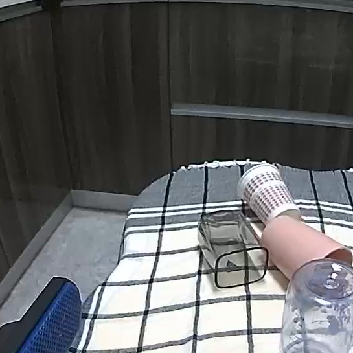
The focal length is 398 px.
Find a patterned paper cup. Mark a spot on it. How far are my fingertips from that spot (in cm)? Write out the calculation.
Where the fingertips would meet: pixel (226, 276), depth ≈ 13.1 cm
Patterned paper cup: pixel (266, 192), depth ≈ 57.7 cm
Ahead = object depth − fingertip depth = 57.7 − 13.1 = 44.6 cm
Right of the fingertips ≈ 5.8 cm
Down from the fingertips ≈ -0.6 cm
Total distance = √(ahead² + right² + down²) = √(44.6² + 5.8² + (-0.6)²) = 45.0 cm
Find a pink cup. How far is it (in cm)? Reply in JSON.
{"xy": [307, 245], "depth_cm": 45.2}
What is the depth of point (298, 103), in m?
1.16
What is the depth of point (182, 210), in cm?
62.3
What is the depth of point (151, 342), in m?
0.40
